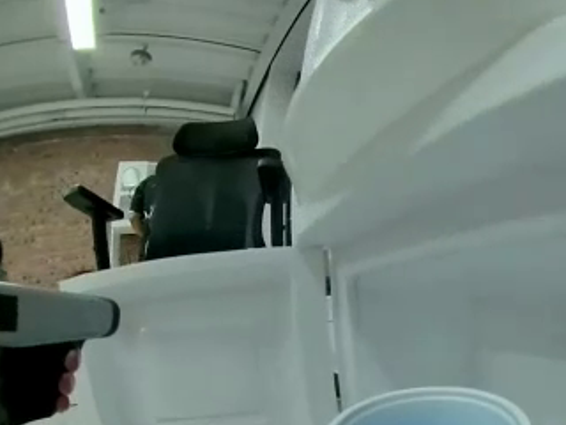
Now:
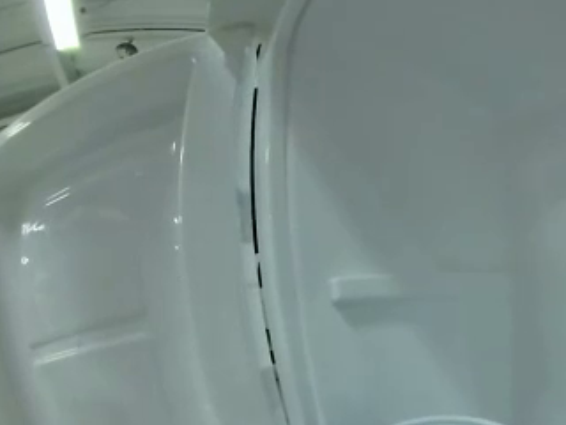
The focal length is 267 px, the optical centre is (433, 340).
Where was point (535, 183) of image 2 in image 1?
[486, 337]
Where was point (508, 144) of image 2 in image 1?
[474, 310]
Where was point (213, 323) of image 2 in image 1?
[323, 423]
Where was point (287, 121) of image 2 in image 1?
[362, 334]
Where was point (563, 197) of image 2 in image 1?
[499, 349]
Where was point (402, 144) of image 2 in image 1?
[415, 333]
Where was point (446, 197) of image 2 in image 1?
[436, 354]
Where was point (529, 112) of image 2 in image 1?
[488, 294]
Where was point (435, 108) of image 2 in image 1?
[433, 303]
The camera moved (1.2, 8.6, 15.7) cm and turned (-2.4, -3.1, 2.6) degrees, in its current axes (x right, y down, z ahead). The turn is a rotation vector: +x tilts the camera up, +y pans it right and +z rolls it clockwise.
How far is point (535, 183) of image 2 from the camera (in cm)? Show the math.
In image 1: (486, 337)
Lens distortion: too large to triangulate
Depth by eye: about 15.9 cm
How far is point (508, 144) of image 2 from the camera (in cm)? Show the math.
In image 1: (474, 310)
Lens distortion: too large to triangulate
Depth by eye: about 16.1 cm
